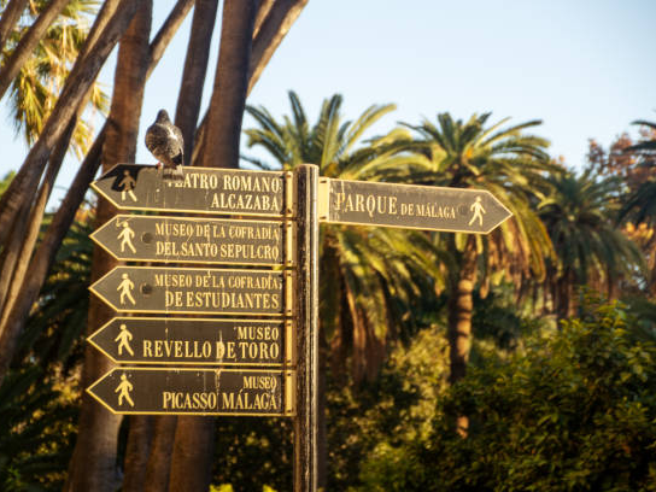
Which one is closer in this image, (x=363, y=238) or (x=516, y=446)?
(x=516, y=446)

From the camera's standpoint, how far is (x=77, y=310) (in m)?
22.3

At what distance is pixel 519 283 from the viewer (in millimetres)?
28637

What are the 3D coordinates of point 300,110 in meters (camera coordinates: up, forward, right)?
(3.55, 22.48, -0.71)

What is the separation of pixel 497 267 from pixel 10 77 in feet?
60.4

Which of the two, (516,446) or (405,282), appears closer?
(516,446)

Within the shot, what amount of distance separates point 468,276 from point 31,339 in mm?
12453

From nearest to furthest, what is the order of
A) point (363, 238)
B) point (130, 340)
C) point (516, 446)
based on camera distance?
point (130, 340) < point (516, 446) < point (363, 238)

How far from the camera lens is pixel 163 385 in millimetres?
4170

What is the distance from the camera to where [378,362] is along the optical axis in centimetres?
2157

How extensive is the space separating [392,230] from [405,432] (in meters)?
11.3

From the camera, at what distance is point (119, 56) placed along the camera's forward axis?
10027 mm

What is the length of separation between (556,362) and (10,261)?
6.70 m

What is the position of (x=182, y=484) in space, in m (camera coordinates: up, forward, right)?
(-2.43, 8.72, -1.48)

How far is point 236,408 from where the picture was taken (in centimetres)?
417

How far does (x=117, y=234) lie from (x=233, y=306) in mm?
688

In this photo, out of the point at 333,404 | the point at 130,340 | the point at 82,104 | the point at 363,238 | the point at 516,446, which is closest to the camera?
the point at 130,340

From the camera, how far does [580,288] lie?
9.23m

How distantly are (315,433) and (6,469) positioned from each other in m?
12.9

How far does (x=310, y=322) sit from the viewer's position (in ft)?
13.8

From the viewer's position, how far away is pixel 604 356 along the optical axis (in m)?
8.30

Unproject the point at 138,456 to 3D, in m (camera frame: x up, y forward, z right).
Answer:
(-2.28, 9.28, -2.06)

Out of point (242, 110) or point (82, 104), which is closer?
point (242, 110)
